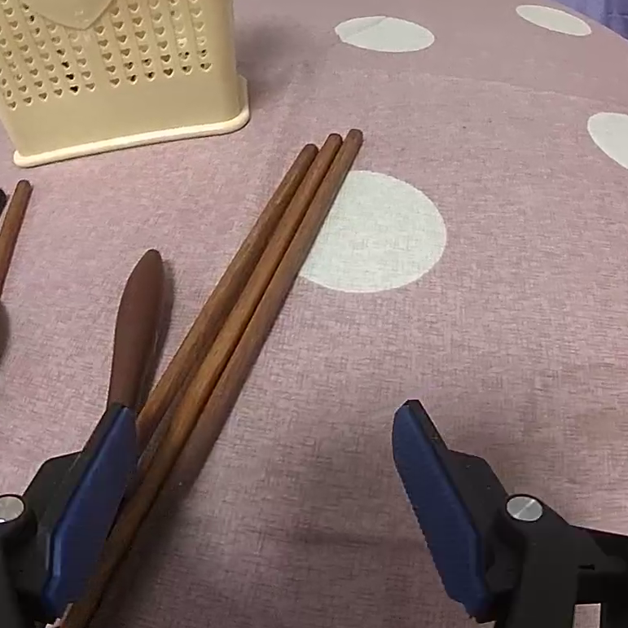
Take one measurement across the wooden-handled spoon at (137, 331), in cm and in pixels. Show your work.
True span ~ 1.7 cm
Edge pixels: (115, 327), (164, 336)
Span in the image = sqrt((164 - 115)**2 + (336 - 327)**2) = 50 px
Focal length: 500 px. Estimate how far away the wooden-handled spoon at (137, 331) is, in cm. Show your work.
Distance from the camera = focal length * true span / span in the image = 500 * 1.7 / 50 = 17.0 cm
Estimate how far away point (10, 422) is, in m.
0.15
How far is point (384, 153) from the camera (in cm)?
22.8
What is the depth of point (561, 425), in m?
0.13
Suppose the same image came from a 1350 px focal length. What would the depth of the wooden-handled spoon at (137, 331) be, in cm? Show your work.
Distance from the camera = focal length * true span / span in the image = 1350 * 1.7 / 50 = 45.9 cm
